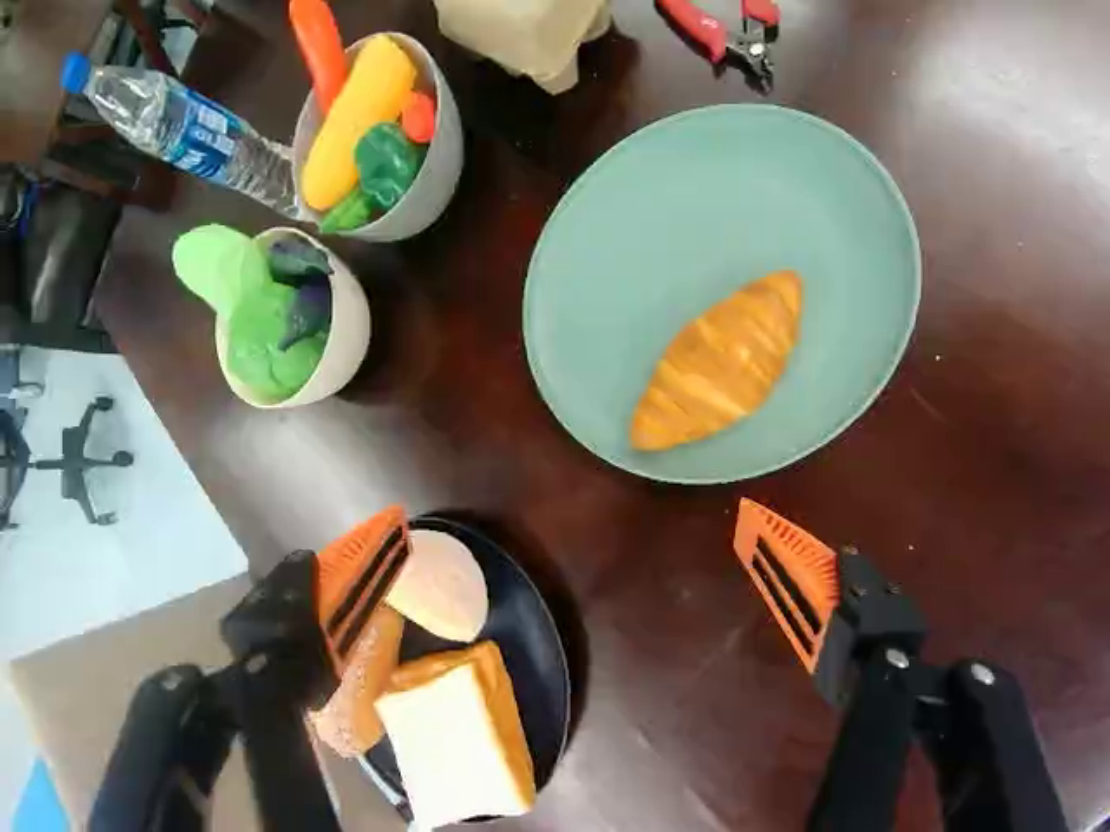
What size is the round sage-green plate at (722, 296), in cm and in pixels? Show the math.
Real span ~ 25.6 cm
Edge pixels: (611, 147), (829, 439)
Apparent span = sqrt((829 - 611)**2 + (439 - 147)**2) = 364 px
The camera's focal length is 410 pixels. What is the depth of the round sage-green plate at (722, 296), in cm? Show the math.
Depth = focal length * real span / apparent span = 410 * 25.6 / 364 = 28.8 cm
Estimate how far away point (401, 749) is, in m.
0.331
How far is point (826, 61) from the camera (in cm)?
26.8
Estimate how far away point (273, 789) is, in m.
0.079
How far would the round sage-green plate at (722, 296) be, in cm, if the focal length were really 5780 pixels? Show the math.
Depth = focal length * real span / apparent span = 5780 * 25.6 / 364 = 406.5 cm
